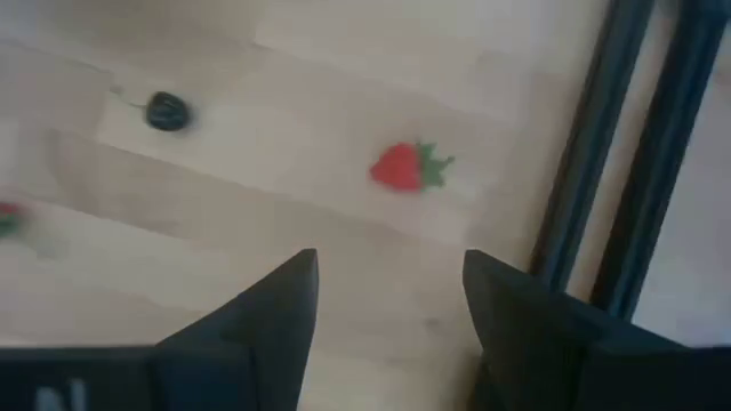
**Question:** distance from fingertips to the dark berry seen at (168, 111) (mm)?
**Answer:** My estimate: 201 mm.

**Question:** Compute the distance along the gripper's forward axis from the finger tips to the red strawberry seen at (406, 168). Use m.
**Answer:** That'd be 0.157 m.

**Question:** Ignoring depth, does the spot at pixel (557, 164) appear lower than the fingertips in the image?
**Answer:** No.

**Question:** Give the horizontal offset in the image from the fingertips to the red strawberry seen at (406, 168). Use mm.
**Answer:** Maybe 19 mm to the right.

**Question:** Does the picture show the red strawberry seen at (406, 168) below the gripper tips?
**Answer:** No.

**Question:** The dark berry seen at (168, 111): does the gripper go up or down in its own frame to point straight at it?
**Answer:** It's up.

